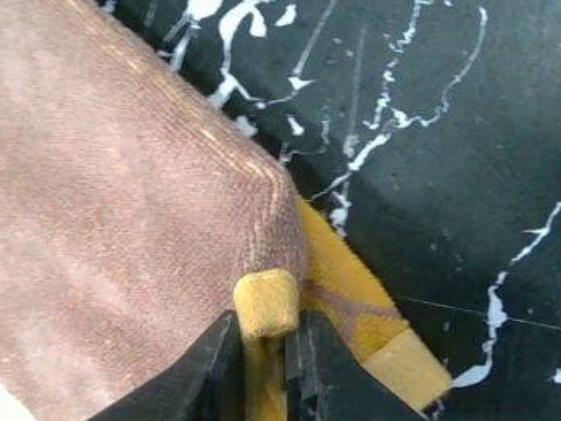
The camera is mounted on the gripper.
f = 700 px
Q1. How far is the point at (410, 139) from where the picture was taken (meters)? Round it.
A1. 0.16 m

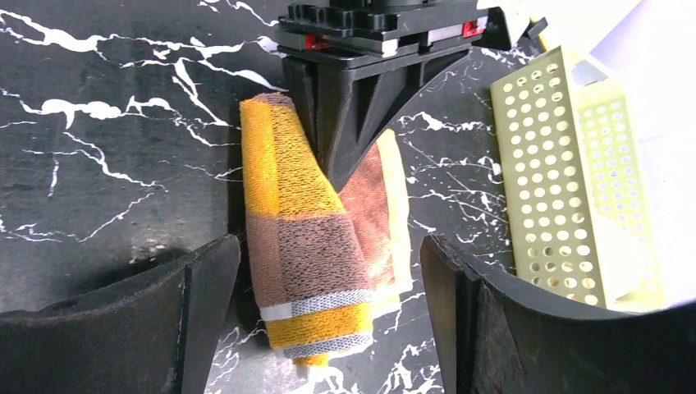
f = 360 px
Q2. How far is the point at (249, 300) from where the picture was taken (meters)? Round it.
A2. 0.20 m

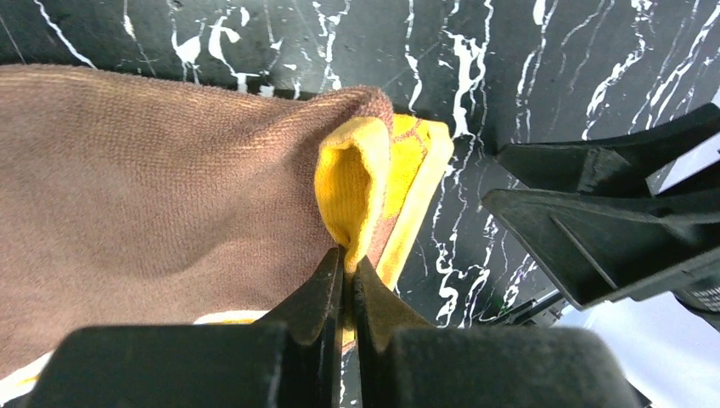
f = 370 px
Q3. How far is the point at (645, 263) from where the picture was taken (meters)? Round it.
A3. 0.18 m

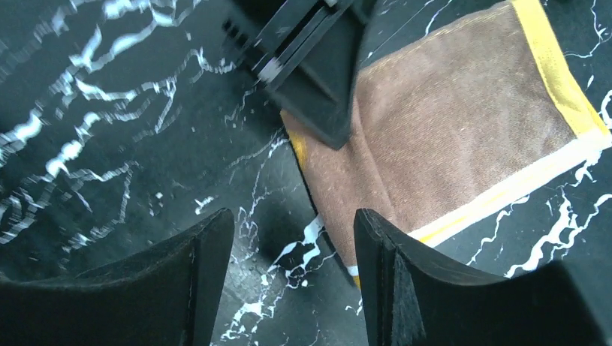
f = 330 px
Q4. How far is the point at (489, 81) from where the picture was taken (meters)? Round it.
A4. 0.23 m

